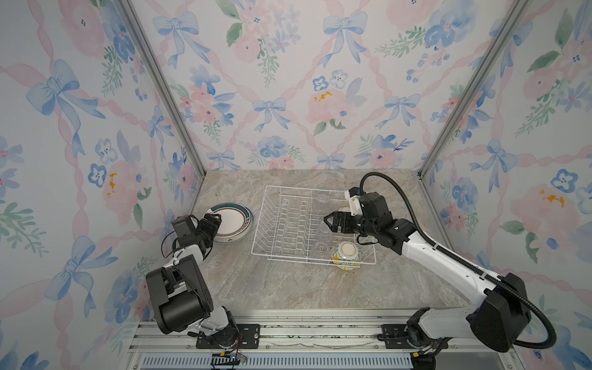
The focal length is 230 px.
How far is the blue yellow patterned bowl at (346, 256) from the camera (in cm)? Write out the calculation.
Edge pixels: (346, 240), (346, 271)
Actual size ≈ 11.3 cm
Size in the image = 271 − 240 = 31 px
Distance from the camera = focal length × actual size / size in the image = 230 × 11.3 / 31 = 83.8 cm
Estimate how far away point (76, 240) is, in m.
0.54
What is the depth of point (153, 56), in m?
0.81
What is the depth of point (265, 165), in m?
1.23
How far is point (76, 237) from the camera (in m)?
0.54
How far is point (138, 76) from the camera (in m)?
0.78
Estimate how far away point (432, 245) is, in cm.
51.8
